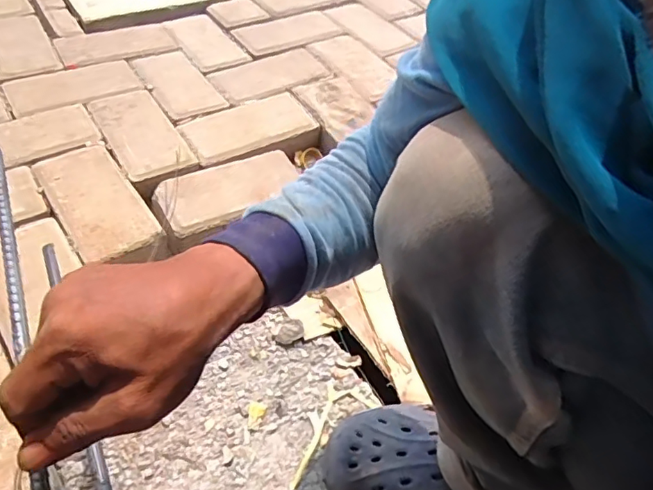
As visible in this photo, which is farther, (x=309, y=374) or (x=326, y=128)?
(x=326, y=128)

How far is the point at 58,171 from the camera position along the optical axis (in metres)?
0.69

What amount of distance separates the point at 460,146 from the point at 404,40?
0.87 m

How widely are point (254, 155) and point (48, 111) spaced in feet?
1.08

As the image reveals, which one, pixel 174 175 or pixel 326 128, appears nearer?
pixel 174 175

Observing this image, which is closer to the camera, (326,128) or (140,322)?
(140,322)

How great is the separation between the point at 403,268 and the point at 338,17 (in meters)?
0.96

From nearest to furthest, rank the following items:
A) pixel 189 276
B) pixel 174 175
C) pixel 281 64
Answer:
1. pixel 189 276
2. pixel 174 175
3. pixel 281 64

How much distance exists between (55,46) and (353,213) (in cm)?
81.4

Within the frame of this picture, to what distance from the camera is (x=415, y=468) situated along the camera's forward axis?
52.1 cm

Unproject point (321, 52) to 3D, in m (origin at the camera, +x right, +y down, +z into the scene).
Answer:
(-0.011, -0.368, 1.002)

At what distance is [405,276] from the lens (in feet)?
0.95

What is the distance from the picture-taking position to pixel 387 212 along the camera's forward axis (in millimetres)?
288

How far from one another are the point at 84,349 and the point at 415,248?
0.17m

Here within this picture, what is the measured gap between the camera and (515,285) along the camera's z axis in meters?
0.24

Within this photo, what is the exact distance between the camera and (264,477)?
54.6 centimetres

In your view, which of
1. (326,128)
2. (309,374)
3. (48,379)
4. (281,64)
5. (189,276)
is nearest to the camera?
(48,379)

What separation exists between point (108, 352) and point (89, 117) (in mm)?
646

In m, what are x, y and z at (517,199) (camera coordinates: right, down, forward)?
(0.081, -0.020, 0.235)

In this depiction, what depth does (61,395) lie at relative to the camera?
24.4cm

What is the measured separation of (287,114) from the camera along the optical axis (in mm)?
849

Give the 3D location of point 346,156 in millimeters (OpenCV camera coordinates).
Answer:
(14, -66, 390)

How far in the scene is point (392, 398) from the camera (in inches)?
25.12
